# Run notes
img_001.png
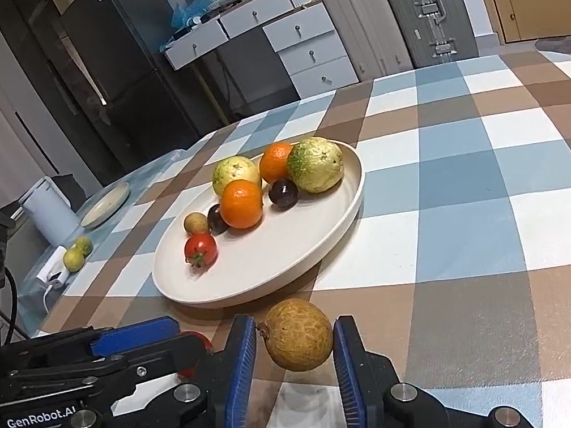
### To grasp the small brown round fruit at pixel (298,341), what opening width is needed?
2.5 cm

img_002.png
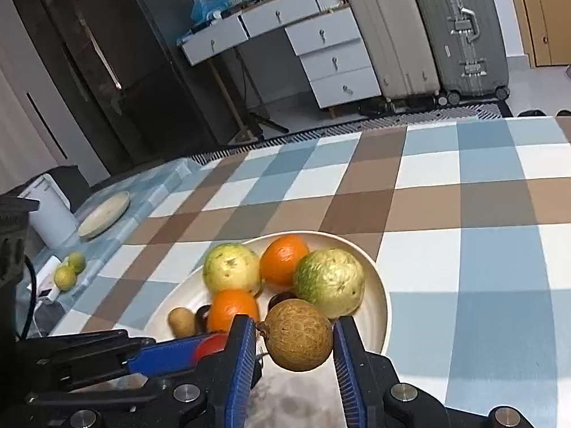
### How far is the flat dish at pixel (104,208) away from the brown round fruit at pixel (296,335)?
102.4 cm

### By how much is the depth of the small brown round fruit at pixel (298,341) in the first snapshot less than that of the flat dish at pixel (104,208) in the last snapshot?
83.6 cm

